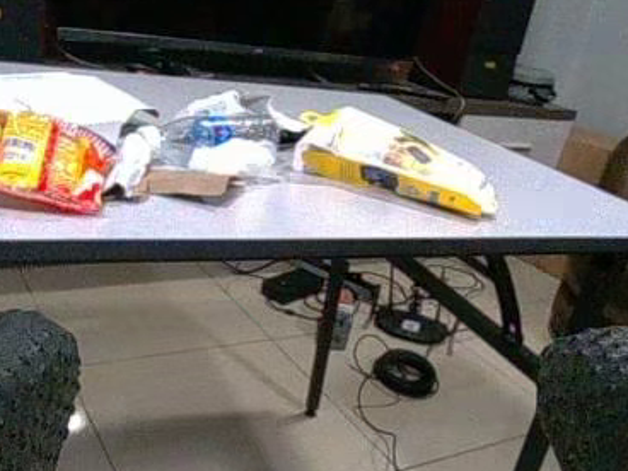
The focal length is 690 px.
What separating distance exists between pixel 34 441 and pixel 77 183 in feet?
1.596

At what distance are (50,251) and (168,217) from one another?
0.346ft

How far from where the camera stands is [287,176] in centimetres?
71.8

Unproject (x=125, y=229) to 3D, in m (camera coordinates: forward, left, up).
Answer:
(0.511, 0.142, 0.005)

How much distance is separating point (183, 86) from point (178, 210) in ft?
1.890

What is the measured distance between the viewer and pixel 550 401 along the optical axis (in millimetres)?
100

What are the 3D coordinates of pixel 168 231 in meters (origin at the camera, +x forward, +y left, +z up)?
(0.522, 0.112, 0.004)

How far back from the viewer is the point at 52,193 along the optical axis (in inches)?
20.13

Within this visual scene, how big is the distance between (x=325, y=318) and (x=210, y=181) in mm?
837

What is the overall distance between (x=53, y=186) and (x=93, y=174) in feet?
0.148

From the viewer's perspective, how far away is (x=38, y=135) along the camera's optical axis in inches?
21.51

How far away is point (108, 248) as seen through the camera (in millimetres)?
490

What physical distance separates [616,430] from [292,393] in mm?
1496

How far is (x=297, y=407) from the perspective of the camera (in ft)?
4.912

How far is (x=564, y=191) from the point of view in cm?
86.6

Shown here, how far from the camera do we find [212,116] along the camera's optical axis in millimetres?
712

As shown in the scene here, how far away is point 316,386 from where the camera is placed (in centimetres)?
145.9

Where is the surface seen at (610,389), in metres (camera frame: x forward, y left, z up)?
(0.086, -0.036, -0.019)
